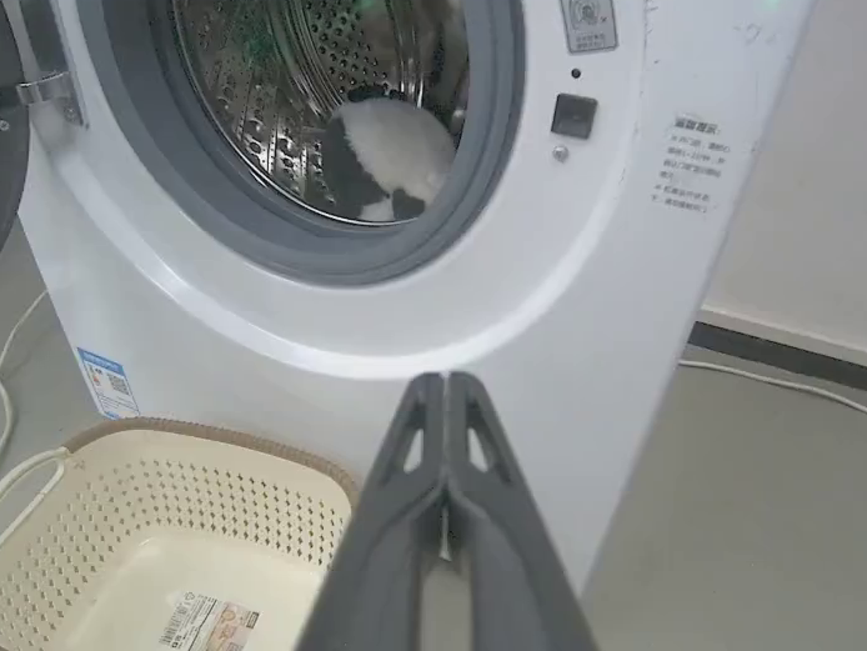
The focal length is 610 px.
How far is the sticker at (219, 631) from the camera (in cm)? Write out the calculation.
True span ≈ 7.9 cm
Opposite edges: (172, 614), (246, 641)
Span in the image = sqrt((246 - 172)^2 + (641 - 614)^2) = 79 px
Distance = focal length * true span / span in the image = 610 * 7.9 / 79 = 61.0 cm
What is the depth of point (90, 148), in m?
0.517
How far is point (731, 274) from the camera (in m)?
0.873
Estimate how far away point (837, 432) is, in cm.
82.7
